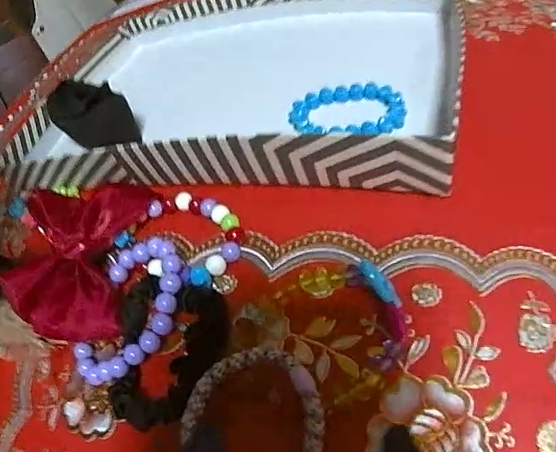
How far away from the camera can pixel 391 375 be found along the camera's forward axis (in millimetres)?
145

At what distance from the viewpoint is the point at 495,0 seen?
33.2 centimetres

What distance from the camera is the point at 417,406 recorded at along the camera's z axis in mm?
135

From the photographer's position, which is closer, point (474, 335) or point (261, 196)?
point (474, 335)

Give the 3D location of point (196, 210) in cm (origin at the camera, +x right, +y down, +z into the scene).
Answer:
(-4.4, -0.9, 22.5)

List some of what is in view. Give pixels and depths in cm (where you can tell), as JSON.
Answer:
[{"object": "purple bead bracelet", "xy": [137, 307]}, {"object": "woven bangle", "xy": [262, 425]}, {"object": "red satin bow", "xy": [67, 273], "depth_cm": 19.2}, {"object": "blue bead bracelet", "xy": [348, 107]}, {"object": "black scrunchie", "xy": [193, 363], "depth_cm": 16.3}, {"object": "striped tray", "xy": [247, 159], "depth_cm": 21.1}]

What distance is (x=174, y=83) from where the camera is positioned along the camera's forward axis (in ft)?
1.111

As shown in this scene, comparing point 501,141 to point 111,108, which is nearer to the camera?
point 501,141

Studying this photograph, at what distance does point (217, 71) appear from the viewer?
0.327m

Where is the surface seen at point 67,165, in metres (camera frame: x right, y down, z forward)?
(-0.137, -0.046, 0.254)

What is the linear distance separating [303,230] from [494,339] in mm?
99

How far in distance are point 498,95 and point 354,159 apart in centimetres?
12.5

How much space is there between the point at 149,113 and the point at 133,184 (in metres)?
0.093

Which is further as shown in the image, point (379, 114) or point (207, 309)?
point (379, 114)

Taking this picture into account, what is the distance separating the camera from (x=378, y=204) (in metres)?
0.199

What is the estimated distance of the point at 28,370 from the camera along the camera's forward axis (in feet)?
0.643

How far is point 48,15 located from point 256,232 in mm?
1036

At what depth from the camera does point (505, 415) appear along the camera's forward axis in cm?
12.3
